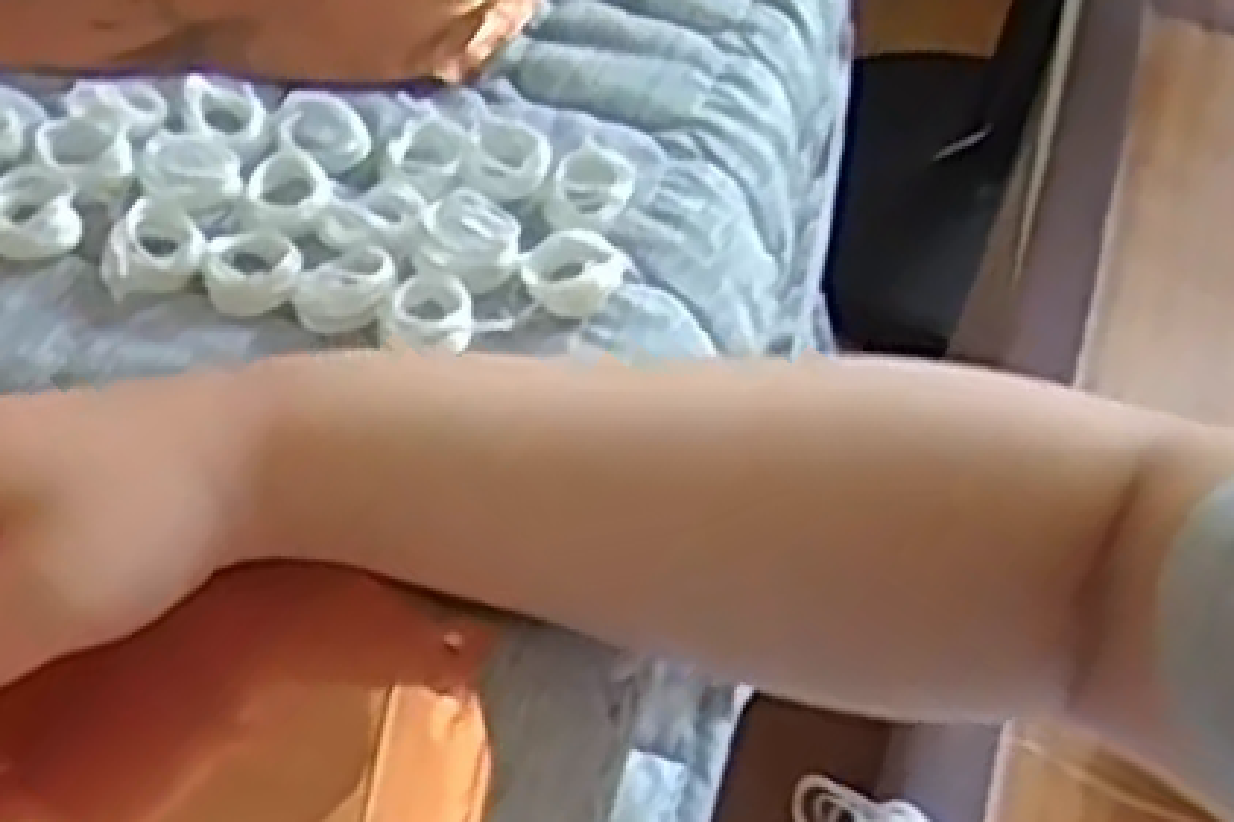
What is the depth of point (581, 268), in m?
0.54
